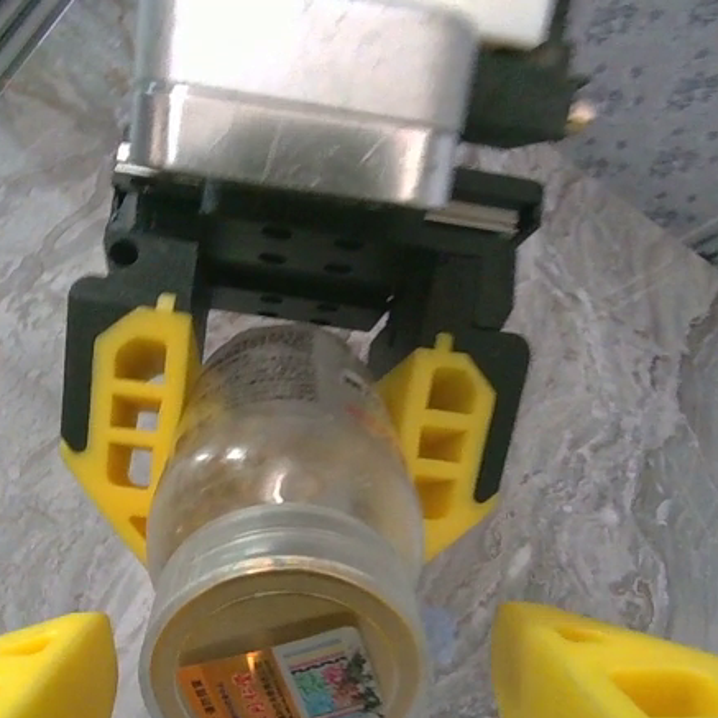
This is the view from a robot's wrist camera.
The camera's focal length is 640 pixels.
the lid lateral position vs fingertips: 0.1 in to the left
